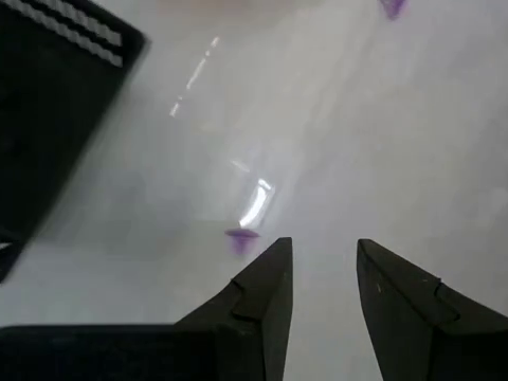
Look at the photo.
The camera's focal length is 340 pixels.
How far does the black basket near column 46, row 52 sit from the gripper fingertips?
Options: 0.06 m | 0.03 m | 0.11 m | 0.23 m
Answer: 0.23 m
